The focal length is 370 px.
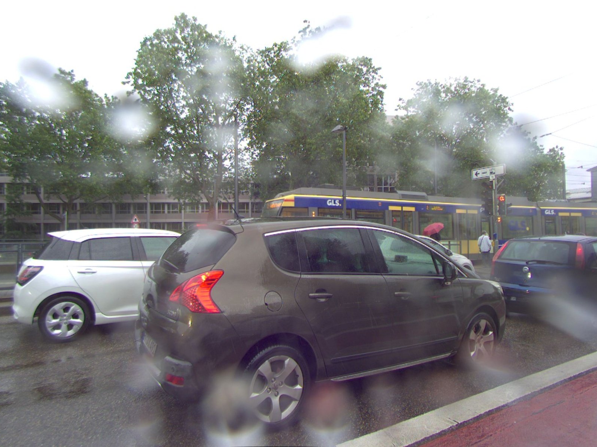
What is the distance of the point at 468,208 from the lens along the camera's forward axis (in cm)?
1894

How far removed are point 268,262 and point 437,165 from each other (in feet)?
155

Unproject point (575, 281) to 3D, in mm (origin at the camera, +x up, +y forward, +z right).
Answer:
(-865, 5960, 4308)

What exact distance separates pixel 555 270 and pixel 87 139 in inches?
2027

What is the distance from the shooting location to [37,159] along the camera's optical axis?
136 ft

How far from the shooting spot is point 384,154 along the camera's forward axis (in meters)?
49.1

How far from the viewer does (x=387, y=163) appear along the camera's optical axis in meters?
51.0

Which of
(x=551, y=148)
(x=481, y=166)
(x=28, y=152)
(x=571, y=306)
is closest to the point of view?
(x=571, y=306)

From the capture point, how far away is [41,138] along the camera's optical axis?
133ft

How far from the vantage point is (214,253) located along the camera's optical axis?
7.85 feet

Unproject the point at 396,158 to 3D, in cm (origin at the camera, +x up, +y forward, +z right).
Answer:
(895, 5336, 1398)

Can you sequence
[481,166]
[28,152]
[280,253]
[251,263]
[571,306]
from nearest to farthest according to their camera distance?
[251,263] < [280,253] < [571,306] < [481,166] < [28,152]

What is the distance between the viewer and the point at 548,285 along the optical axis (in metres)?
6.12

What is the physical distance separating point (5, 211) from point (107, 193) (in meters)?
16.8

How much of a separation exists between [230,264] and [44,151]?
4918cm

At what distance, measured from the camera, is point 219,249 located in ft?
8.70

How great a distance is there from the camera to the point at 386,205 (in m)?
16.4

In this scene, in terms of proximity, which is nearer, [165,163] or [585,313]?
[585,313]

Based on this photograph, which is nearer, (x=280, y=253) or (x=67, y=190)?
(x=280, y=253)

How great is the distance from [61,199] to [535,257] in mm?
65906

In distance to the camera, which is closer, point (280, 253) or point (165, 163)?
point (280, 253)

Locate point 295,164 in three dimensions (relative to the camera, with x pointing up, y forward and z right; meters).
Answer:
(5.19, 33.91, -0.32)

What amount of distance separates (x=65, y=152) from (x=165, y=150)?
52.0 feet
